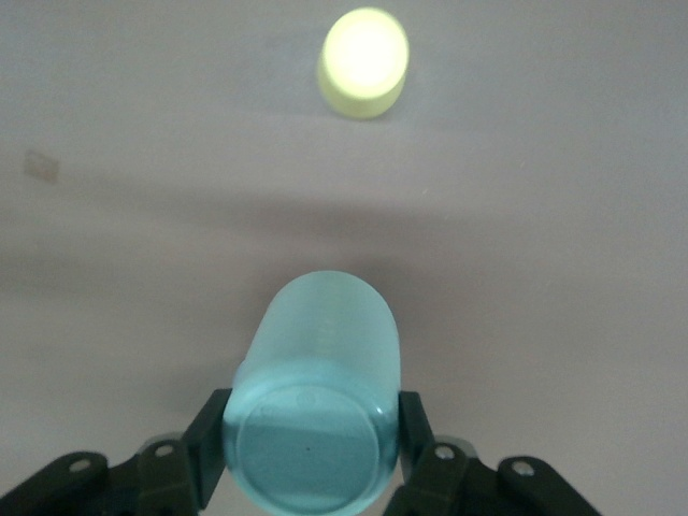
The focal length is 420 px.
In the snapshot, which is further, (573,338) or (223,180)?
(573,338)

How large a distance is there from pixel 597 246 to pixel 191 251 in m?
0.389

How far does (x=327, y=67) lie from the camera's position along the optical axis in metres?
0.279

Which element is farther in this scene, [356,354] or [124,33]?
[124,33]

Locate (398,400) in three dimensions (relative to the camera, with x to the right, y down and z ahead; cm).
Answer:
(1.8, 4.8, 14.3)

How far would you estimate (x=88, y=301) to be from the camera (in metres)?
0.415

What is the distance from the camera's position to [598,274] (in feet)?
1.321

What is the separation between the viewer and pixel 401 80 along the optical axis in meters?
0.297

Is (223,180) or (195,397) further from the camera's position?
(195,397)

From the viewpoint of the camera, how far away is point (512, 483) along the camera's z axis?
3.94 inches

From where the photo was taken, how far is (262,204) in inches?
15.22

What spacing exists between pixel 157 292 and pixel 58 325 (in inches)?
4.46

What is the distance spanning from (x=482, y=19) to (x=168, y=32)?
0.862 ft

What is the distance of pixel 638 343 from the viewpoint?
423mm

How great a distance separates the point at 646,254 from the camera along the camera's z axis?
39.6cm

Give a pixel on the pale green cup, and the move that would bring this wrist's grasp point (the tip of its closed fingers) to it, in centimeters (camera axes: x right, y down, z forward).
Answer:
(317, 426), offset (0.2, -1.0, -4.0)

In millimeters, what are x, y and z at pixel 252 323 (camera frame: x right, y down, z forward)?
(-96, 64, 420)

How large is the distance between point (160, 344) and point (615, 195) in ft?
1.532
